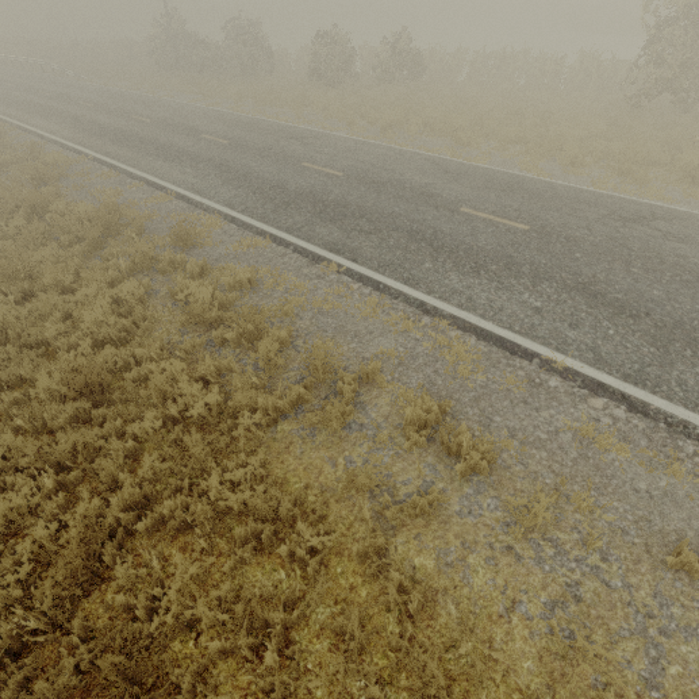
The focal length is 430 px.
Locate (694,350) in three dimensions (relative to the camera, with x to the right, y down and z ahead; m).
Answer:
(5.16, 0.02, 6.54)

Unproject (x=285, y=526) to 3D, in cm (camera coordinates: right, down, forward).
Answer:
(-74, 207, 501)

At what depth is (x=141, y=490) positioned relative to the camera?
5251 mm

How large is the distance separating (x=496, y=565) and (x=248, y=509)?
2775 mm

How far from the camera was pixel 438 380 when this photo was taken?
653cm

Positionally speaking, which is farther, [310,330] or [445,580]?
[310,330]

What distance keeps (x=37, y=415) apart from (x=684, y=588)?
8.10m

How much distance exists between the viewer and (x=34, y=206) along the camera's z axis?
1187cm

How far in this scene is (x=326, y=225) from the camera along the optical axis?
10.4 meters

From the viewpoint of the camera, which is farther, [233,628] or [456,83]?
[456,83]

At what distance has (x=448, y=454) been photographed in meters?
5.49

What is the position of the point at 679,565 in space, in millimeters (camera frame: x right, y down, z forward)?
(3286, 2158, 4320)

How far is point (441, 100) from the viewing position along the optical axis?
2120cm

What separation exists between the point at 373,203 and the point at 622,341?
6.77m

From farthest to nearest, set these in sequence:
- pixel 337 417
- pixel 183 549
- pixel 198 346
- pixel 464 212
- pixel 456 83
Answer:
pixel 456 83, pixel 464 212, pixel 198 346, pixel 337 417, pixel 183 549

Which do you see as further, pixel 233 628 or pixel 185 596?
pixel 185 596

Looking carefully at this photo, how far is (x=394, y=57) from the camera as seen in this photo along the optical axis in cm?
2409

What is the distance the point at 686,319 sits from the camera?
7.08 metres

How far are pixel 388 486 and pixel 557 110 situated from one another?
64.7 ft

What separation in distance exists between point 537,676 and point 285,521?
110 inches

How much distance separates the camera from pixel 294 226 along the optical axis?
1048cm

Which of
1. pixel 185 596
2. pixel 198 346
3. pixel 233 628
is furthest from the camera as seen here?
pixel 198 346
